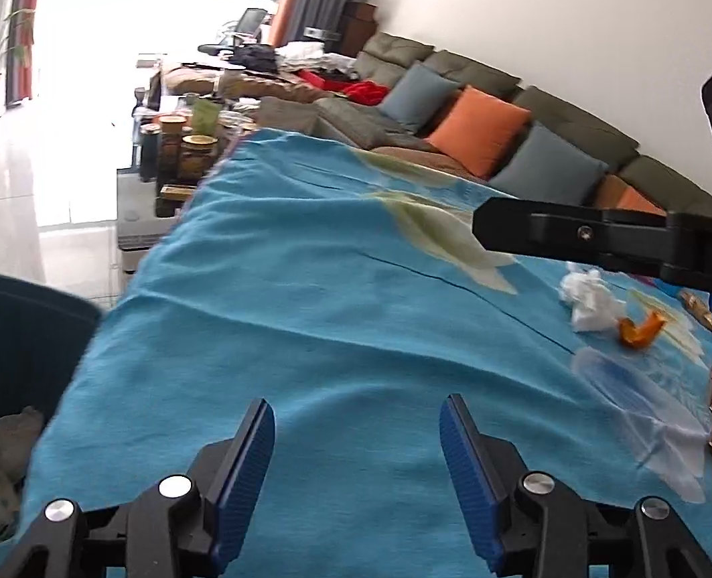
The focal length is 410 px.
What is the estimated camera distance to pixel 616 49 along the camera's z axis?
4.868 ft

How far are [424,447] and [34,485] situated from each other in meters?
0.156

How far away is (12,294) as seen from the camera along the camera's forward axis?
22.1 centimetres

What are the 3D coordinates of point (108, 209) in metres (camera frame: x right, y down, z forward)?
(-1.083, -0.355, 1.544)

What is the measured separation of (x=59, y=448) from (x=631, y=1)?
8.019 ft

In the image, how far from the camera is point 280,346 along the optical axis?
18.5cm

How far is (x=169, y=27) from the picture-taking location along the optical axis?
3.635 m

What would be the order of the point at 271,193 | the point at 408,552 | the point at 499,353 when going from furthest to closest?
the point at 271,193, the point at 499,353, the point at 408,552

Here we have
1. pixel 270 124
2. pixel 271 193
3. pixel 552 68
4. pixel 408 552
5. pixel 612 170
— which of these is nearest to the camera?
pixel 408 552

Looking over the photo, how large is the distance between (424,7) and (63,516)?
3.433 metres

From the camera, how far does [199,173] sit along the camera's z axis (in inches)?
37.95

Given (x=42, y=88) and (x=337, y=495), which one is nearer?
(x=337, y=495)

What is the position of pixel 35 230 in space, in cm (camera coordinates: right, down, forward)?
(-130.6, -24.7, 128.9)

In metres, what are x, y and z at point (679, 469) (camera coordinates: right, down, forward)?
(0.213, 0.117, 0.188)

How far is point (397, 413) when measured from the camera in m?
0.173

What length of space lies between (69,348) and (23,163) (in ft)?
7.520

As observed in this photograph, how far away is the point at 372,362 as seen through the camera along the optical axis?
193 millimetres

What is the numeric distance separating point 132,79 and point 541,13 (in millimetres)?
3635

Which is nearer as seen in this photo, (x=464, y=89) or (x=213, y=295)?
(x=213, y=295)

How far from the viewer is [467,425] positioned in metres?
0.096

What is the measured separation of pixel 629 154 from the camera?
145.0 cm

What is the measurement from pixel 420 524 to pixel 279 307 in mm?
124
